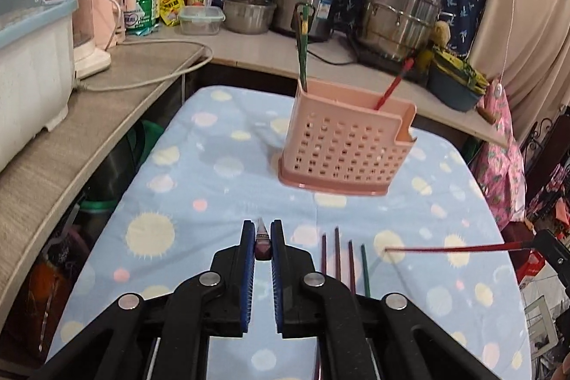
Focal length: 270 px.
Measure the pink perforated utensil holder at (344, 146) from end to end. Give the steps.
Real size ≈ 15.9 cm
Edge pixels: (336, 193), (362, 89)
Apparent size = √((362 − 336)² + (193 − 89)²) = 107 px
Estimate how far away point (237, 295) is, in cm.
7.0
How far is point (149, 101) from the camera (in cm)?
40.8
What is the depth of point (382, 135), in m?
0.324
